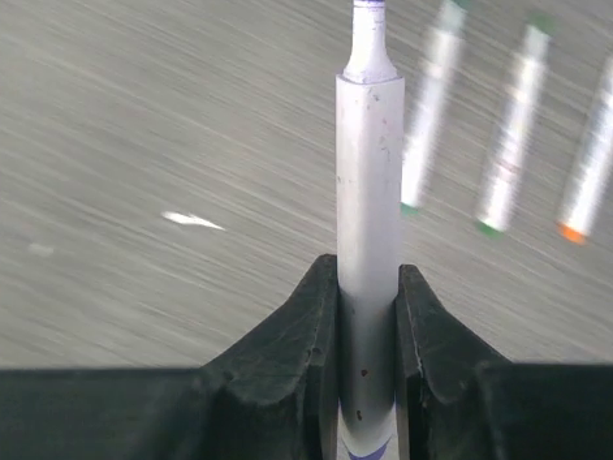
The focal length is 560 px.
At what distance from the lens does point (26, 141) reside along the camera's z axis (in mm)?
313

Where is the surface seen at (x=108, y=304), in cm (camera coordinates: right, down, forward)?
(-11.2, 4.2, 34.2)

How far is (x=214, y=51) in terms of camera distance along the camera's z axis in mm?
282

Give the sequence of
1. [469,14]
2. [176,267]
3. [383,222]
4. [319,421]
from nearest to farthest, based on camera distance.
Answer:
[319,421] → [383,222] → [469,14] → [176,267]

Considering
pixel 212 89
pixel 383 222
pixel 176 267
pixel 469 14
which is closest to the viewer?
pixel 383 222

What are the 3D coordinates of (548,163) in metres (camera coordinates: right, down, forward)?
(0.125, -0.034, 0.276)

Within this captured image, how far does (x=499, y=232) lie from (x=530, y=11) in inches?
4.45

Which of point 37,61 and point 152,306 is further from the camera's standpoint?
point 152,306

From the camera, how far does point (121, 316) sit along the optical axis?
34.3cm

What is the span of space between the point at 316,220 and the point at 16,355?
203mm

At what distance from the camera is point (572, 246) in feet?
0.949

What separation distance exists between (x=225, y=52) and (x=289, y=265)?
117 millimetres

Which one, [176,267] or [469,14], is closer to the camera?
[469,14]

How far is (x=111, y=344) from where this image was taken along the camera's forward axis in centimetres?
35.1

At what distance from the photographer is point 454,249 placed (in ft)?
0.983

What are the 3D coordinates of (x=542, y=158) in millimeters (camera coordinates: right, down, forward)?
(121, -37, 276)

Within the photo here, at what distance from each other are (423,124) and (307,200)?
0.073 meters

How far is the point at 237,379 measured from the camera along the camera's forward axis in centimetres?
7.6

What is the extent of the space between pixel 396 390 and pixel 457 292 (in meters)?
0.210

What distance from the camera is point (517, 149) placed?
10.73 inches

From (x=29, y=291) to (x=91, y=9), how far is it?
0.164 m

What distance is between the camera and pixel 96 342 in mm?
352

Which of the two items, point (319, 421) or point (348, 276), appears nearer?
point (319, 421)
